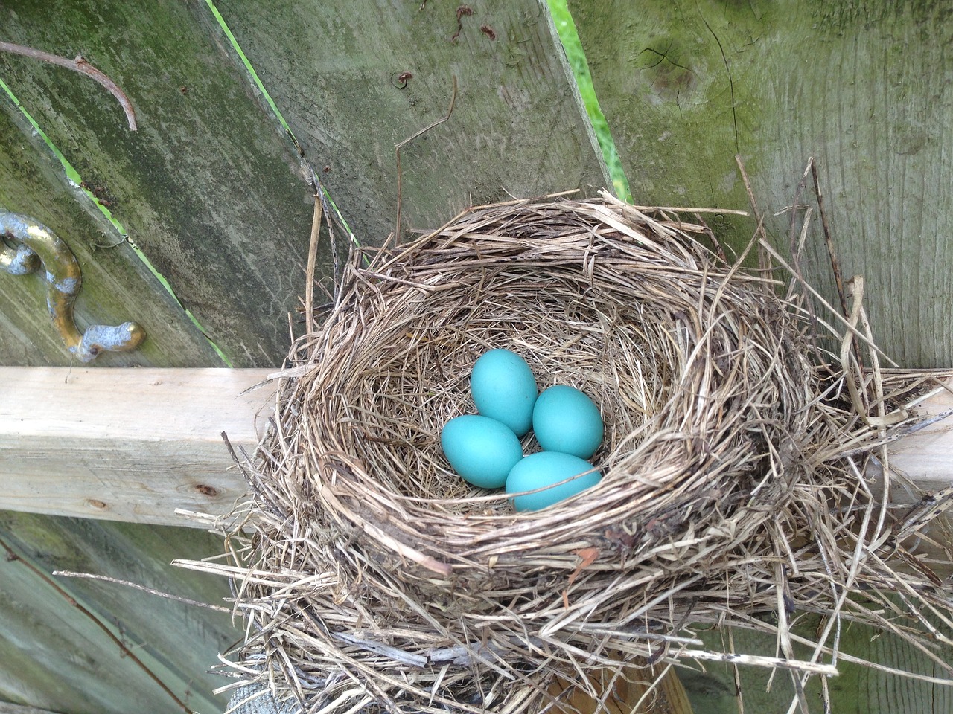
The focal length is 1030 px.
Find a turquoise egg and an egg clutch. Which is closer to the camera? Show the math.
Turquoise egg: pixel (548, 476), depth ~ 31.3 cm
Egg clutch: pixel (513, 422), depth ~ 35.0 cm
Compare the depths: 31.3 < 35.0
Closer: turquoise egg
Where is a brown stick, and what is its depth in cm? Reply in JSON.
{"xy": [397, 160], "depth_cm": 30.1}
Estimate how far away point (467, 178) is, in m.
0.310
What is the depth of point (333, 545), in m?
0.279
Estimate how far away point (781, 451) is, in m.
0.263
